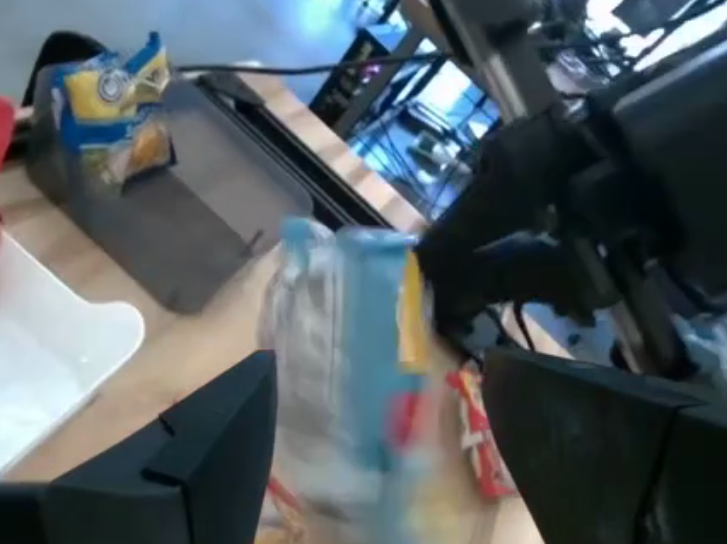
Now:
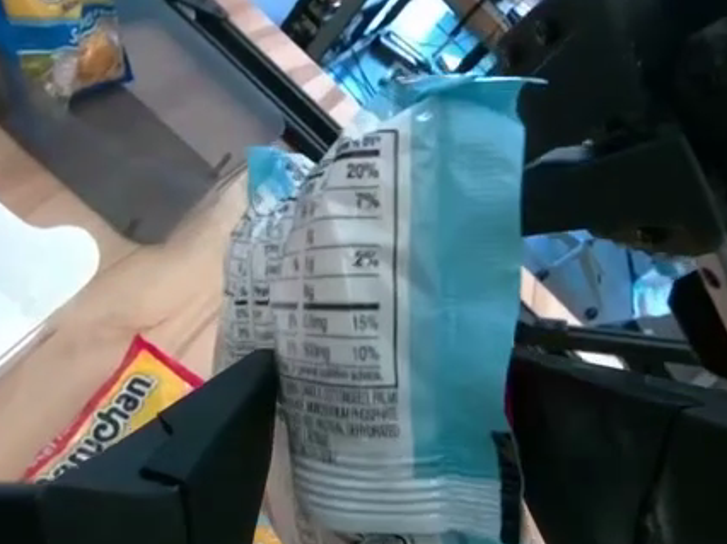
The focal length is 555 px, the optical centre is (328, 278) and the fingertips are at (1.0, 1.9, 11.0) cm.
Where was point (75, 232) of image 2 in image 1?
[125, 308]
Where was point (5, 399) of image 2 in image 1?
[55, 460]
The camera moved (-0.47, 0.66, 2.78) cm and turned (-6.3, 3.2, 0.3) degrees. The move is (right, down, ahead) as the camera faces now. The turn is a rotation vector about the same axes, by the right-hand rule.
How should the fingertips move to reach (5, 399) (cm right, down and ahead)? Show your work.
In image 1: (55, 460)
Lens distortion: small
Without the rotation = (55, 460) rotated by (6.3, -3.2, -0.3) degrees = (25, 400)
Shift in x = 25 - 5 = 20 px
Pixels from centre = 25 - 328 = -303 px
Depth = (focal length × move right - pixels from centre × move ahead) / shift = (555 × (-0.47) - (-303) × 2.78) / 20 = (-260.85 - (-842.34)) / 20 = 581.49 / 20 = 29.1 cm
Right of the camera ≈ -17.1 cm
Down from the camera ≈ 6.5 cm
From the fingertips = (right, down, depth) - fingertips = (-17.1, 6.5, 29.1) - (1.0, 1.9, 11.0) = (-18.1, 4.6, 18.1) cm
If I closed now, would that point be between the fingertips? no
